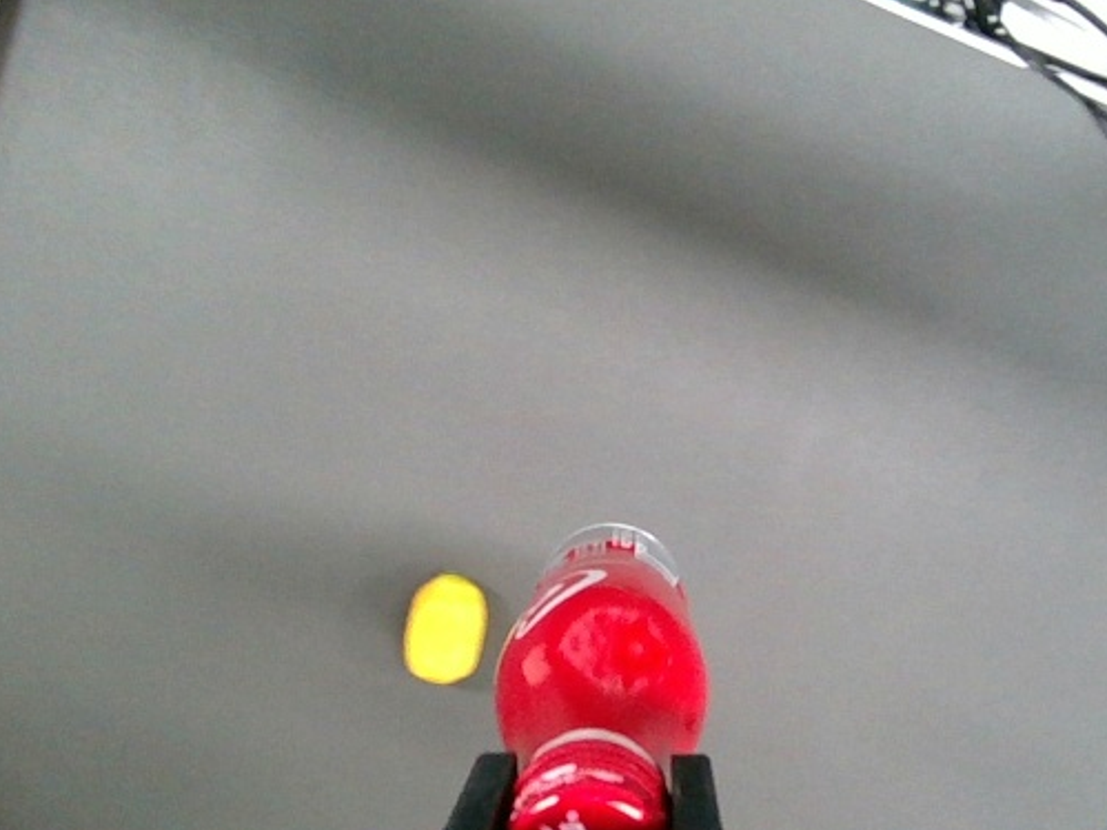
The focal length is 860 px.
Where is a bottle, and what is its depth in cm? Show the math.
Pixel: (604, 686)
Edge pixels: (502, 732), (702, 732)
Size in the image = 702 - 502 = 200 px
Real size: about 4.3 cm
Depth = focal length * real size / size in the image = 860 * 4.3 / 200 = 18.5 cm
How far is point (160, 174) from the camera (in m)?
0.591
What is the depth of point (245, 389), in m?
0.611
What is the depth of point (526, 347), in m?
0.613
